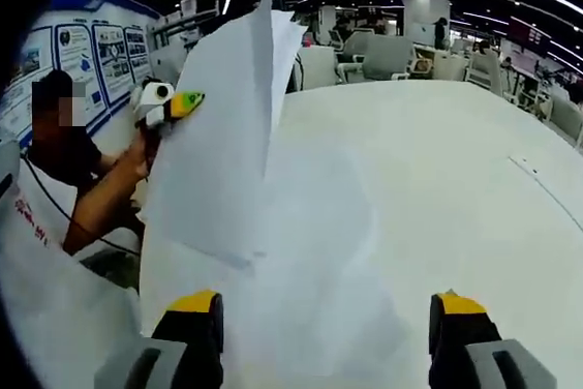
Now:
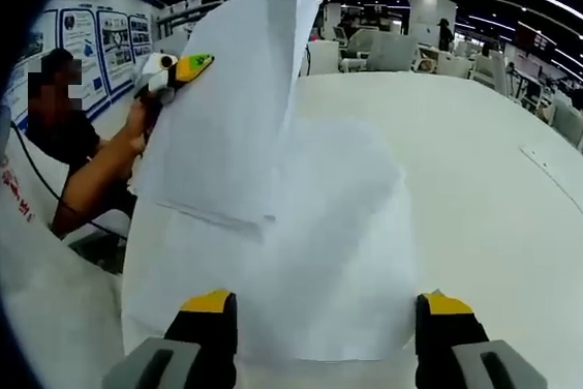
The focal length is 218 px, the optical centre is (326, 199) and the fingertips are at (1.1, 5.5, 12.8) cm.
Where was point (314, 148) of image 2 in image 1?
[302, 177]
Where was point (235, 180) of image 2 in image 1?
[229, 216]
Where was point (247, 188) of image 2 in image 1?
[240, 224]
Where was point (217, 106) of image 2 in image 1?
[209, 145]
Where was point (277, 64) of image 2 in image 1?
[259, 103]
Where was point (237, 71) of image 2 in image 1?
[224, 112]
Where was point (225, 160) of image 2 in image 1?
[220, 198]
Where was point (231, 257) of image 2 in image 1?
[228, 285]
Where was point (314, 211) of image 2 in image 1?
[299, 243]
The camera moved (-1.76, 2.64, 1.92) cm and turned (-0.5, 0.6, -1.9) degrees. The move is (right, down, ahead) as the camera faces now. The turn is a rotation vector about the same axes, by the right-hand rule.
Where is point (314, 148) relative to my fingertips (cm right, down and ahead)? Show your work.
In image 1: (302, 177)
Lens distortion: small
With the camera's turn undone = (302, 177) rotated by (0.5, -0.6, 1.9) degrees = (300, 174)
Shift in y = 174 - 148 = 26 px
Pixels from centre = 174 - 199 = -25 px
Depth = (focal length * move down - pixels from centre * move ahead) / shift = (218 * 2.64 - (-25) * 1.92) / 26 = (575.52 - (-48)) / 26 = 623.52 / 26 = 24.0 cm
Right of the camera = (x - centre x) * depth / focal length = (314 - 326) * 24.0 / 218 = -1.3 cm
Down from the camera = (y - centre y) * depth / focal length = (148 - 199) * 24.0 / 218 = -5.6 cm
Offset = (right, down, depth) - fingertips = (-1.3, -5.6, 24.0) - (1.1, 5.5, 12.8) = (-2.4, -11.1, 11.2) cm
Between the fingers? no
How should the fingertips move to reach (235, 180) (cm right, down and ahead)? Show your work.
In image 1: (229, 216)
Lens distortion: small
With the camera's turn undone = (229, 216) rotated by (0.5, -0.6, 1.9) degrees = (226, 211)
Shift in y = 211 - 180 = 31 px
Pixels from centre = 211 - 199 = 12 px
Depth = (focal length * move down - pixels from centre * move ahead) / shift = (218 * 2.64 - 12 * 1.92) / 31 = (575.52 - 23.04) / 31 = 552.48 / 31 = 17.8 cm
Right of the camera ~ -8.0 cm
Down from the camera ~ -1.6 cm
Offset = (right, down, depth) - fingertips = (-8.0, -1.6, 17.8) - (1.1, 5.5, 12.8) = (-9.1, -7.1, 5.0) cm
Between the fingers? no
